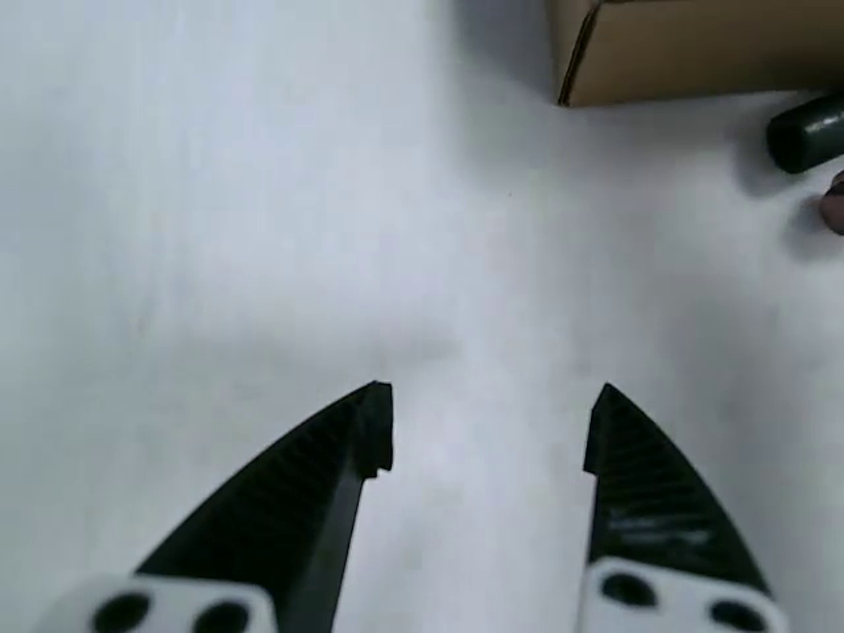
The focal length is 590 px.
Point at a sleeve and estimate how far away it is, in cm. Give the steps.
Position in the image: (807, 132)
Opposite edges: (798, 106), (822, 162)
Span in the image = sqrt((822 - 798)^2 + (162 - 106)^2) = 61 px
True span ≈ 1.7 cm
Depth = focal length * true span / span in the image = 590 * 1.7 / 61 = 16.4 cm
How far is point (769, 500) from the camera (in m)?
0.167
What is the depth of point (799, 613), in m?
0.161
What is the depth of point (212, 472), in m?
0.177
